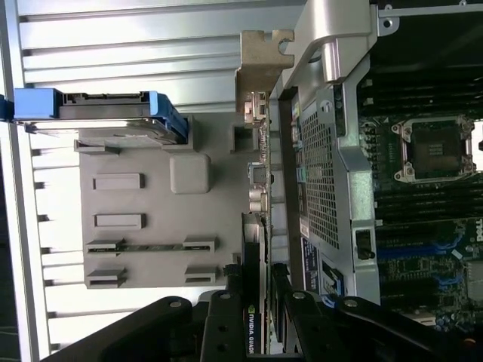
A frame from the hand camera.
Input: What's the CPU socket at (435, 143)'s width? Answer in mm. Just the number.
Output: 82
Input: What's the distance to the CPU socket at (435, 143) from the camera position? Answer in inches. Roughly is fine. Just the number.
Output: 14
